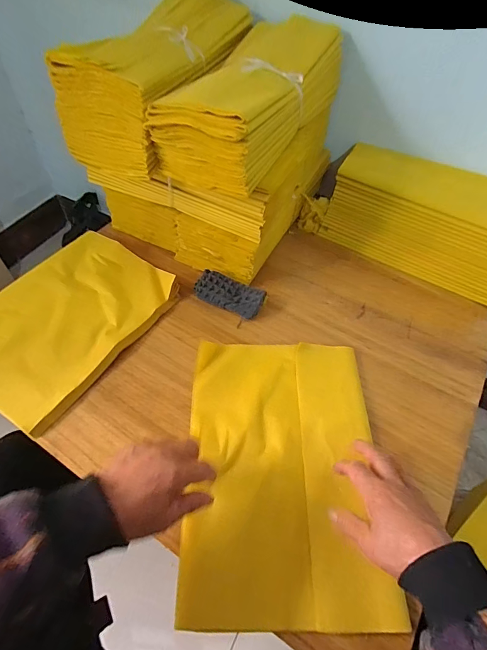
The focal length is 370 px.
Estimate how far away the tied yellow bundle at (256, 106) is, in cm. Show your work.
Endpoints: (161, 173), (341, 37)
Real size ≈ 32.4 cm
Size in pixels = √((341 - 161)² + (173 - 37)²) = 226 px
Depth = focal length · real size / size in pixels = 370 · 32.4 / 226 = 53.0 cm
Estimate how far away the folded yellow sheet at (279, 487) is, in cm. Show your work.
Endpoints: (292, 345), (292, 630)
Real size ≈ 34.0 cm
Size in pixels = 630 - 345 = 285 px
Depth = focal length · real size / size in pixels = 370 · 34.0 / 285 = 44.1 cm
